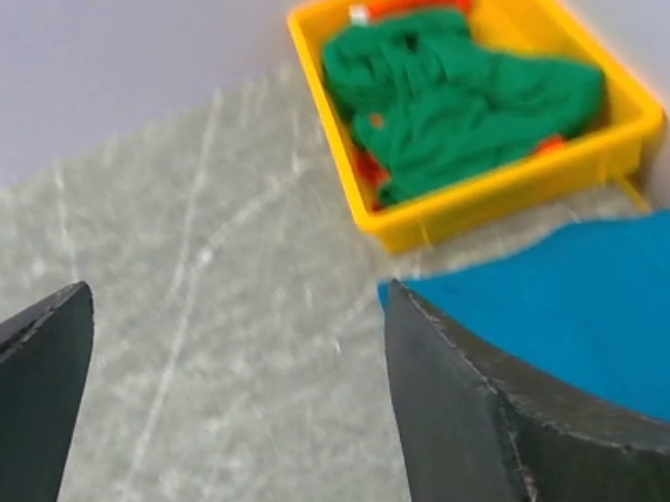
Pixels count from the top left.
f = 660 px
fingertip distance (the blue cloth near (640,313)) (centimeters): 39.6
